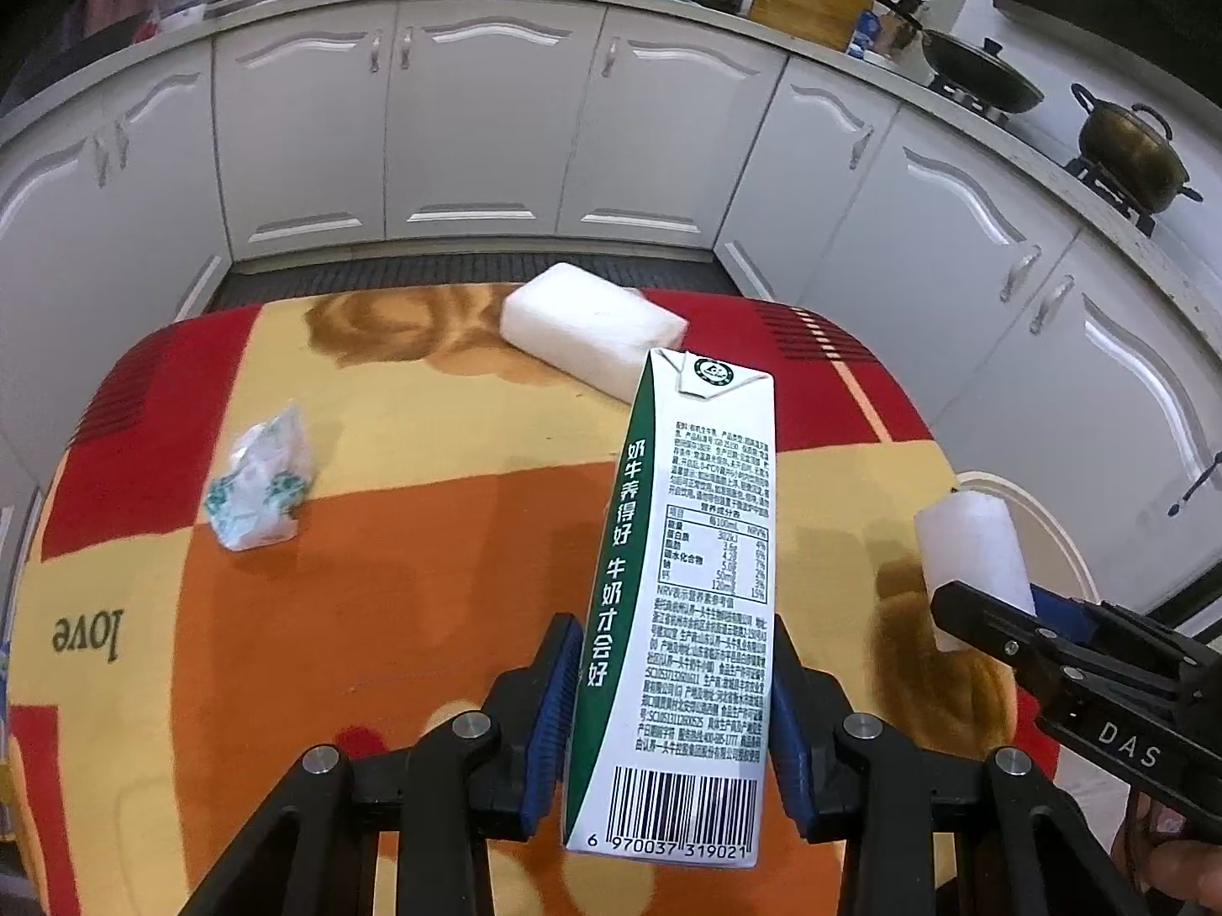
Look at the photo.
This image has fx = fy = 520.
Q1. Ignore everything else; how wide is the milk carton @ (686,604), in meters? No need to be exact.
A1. 0.04 meters.

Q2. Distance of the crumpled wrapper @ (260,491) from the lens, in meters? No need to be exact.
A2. 0.16 meters.

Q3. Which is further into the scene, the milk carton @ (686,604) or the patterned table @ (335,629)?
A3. The patterned table.

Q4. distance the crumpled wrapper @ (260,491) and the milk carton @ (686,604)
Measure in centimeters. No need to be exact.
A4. 18 centimeters.

